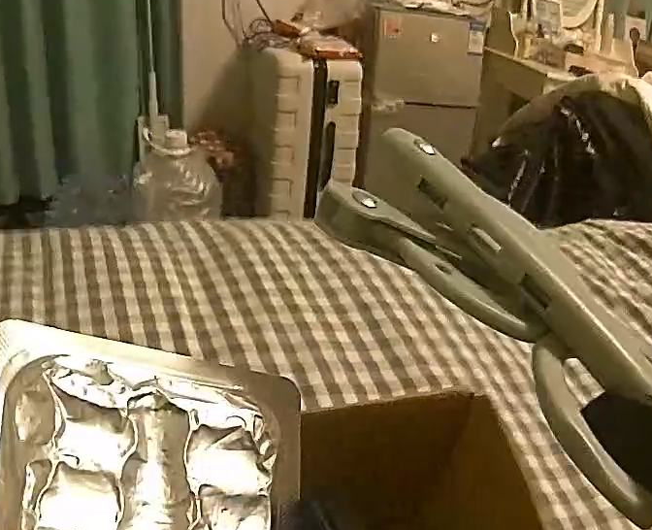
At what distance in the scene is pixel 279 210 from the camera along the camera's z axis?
1.857 metres

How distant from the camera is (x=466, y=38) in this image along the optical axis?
1.834 meters

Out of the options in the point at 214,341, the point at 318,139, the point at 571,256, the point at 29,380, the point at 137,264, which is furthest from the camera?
the point at 318,139

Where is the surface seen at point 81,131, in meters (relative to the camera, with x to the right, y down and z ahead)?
(-0.834, -0.492, 1.959)

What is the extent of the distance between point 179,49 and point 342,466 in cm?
193.4

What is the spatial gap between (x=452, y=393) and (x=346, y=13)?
72.39 inches

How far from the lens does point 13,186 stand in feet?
6.442

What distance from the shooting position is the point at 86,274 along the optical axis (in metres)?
0.468

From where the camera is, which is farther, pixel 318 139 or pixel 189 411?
pixel 318 139

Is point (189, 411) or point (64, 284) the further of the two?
point (64, 284)

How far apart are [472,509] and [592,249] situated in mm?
476

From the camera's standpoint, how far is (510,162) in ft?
4.808

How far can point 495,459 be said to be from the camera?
0.828 ft

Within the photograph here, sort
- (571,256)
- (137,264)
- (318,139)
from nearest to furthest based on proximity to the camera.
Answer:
(137,264)
(571,256)
(318,139)

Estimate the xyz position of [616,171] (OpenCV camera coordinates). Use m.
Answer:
(0.667, -0.220, 1.224)

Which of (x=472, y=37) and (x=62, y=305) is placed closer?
(x=62, y=305)

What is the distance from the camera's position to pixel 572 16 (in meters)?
2.184

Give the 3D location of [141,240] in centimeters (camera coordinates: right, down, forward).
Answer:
(-16.7, -2.4, 52.7)

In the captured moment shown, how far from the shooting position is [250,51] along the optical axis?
1.912 m

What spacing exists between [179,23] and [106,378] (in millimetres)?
2029

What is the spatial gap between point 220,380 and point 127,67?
2055mm

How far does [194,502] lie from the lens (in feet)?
0.333

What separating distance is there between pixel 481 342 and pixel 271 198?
1407 millimetres
